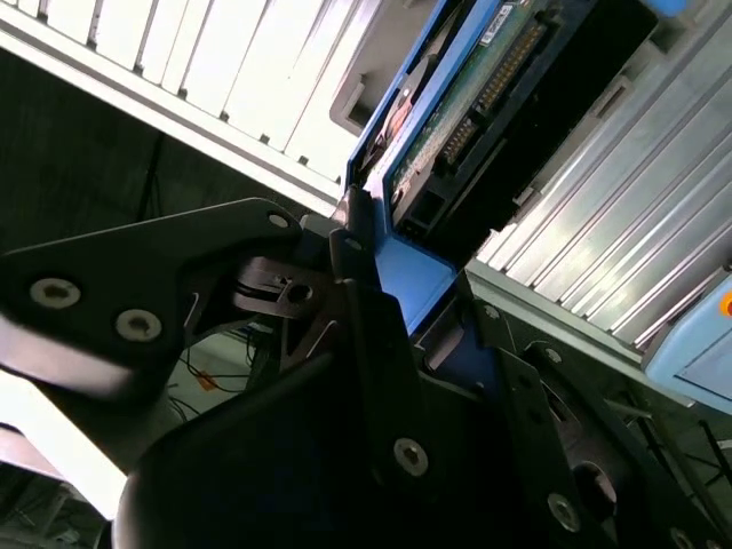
Depth of the point at x=269, y=361 from the viewer, in centimeters? Reply in plain English.
Close to 121.0 cm.

From where the camera is, is the point at x=478, y=284 the more distant one compared to the point at x=241, y=120?
yes

How far away from the viewer does the point at x=312, y=261 sit, in centimeters? Reply in plain English.
Looks like 11.2 cm.

Which is nearer to us in this shot, the point at x=28, y=220 or the point at x=22, y=62? Reply in plain English.
The point at x=22, y=62, I think.

What is the depth value of the point at x=143, y=137, in centimeters? Reply in plain English.
That's 123.3 cm.

